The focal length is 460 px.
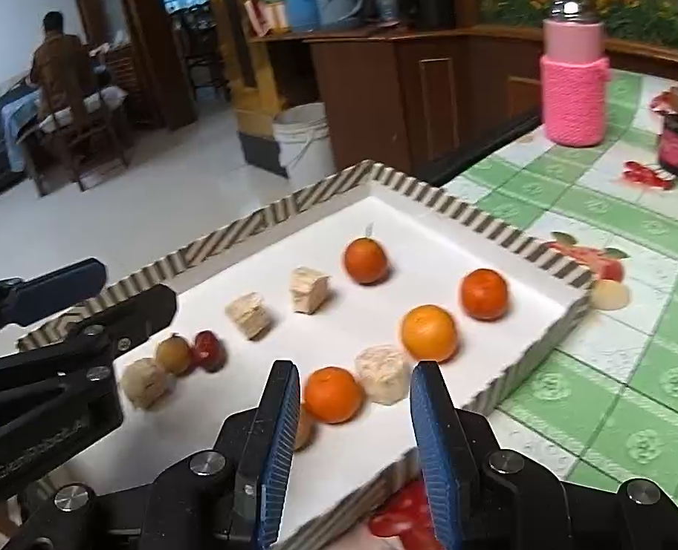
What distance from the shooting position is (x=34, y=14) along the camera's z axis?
10.796ft

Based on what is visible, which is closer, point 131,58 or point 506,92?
point 506,92

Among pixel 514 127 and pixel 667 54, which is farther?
pixel 667 54

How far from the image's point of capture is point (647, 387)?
22.0cm

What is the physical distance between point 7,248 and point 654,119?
10.353ft

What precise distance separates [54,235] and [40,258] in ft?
0.809

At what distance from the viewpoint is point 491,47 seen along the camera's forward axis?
1.257 m

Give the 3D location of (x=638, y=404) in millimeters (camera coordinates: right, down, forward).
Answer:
(170, 76, 213)

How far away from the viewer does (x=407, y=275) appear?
0.326m

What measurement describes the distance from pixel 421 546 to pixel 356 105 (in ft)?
5.274

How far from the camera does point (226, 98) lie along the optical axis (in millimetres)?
3911

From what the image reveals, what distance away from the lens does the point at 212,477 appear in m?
0.075

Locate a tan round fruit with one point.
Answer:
[303,429]

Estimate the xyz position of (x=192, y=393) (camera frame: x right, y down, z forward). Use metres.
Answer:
(-0.091, 0.073, 0.267)

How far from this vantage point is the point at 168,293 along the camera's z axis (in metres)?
0.181

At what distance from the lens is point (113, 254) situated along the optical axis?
6.524 ft

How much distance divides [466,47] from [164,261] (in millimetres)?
1351

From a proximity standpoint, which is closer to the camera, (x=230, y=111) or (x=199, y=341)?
(x=199, y=341)
